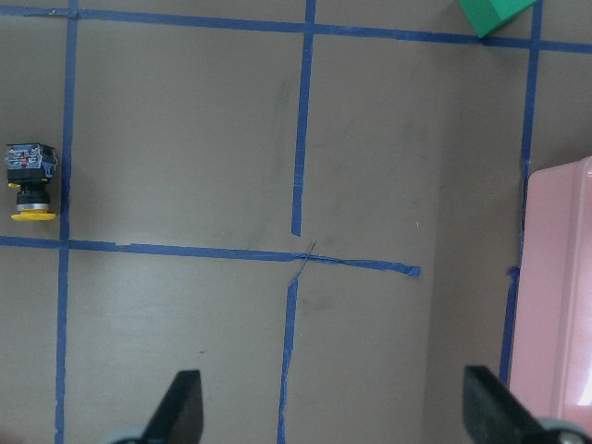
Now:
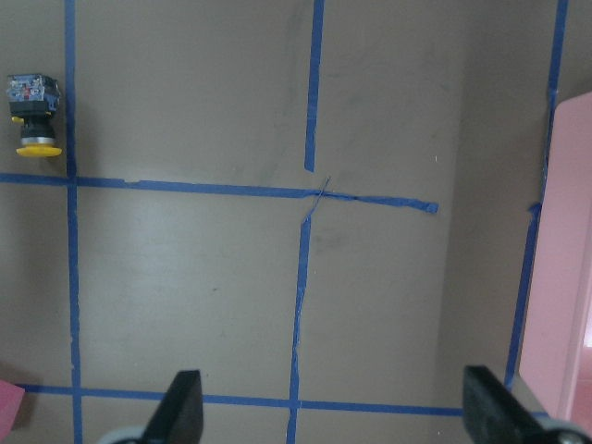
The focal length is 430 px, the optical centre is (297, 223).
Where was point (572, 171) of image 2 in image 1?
[546, 239]
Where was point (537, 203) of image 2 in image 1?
[516, 268]
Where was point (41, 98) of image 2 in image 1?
[38, 166]
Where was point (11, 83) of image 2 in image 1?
[10, 152]
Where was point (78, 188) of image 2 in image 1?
[70, 250]
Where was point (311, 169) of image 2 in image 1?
[297, 234]
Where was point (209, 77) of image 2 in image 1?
[201, 146]
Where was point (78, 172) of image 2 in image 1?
[70, 235]
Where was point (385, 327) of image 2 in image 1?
[371, 390]
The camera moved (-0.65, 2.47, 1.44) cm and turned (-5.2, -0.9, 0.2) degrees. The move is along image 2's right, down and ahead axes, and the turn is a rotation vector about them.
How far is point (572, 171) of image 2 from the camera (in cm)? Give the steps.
In image 1: (546, 239)
Lens distortion: small
With the camera's turn undone = (546, 239) rotated by (5.2, 0.9, -0.2) degrees = (555, 199)
Shift in y = 199 - 171 = 28 px
Pixels from centre = 199 - 223 = -24 px
Depth = (focal length * move down - pixels from centre * move ahead) / shift = (430 * 2.47 - (-24) * 1.44) / 28 = (1062.1 - (-34.56)) / 28 = 1096.66 / 28 = 39.2 cm
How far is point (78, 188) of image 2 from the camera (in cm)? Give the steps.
In image 1: (70, 250)
Lens distortion: small
With the camera's turn undone = (70, 250) rotated by (5.2, 0.9, -0.2) degrees = (79, 212)
Shift in y = 212 - 188 = 24 px
Pixels from centre = 212 - 223 = -11 px
Depth = (focal length * move down - pixels from centre * move ahead) / shift = (430 * 2.47 - (-11) * 1.44) / 24 = (1062.1 - (-15.84)) / 24 = 1077.94 / 24 = 44.9 cm
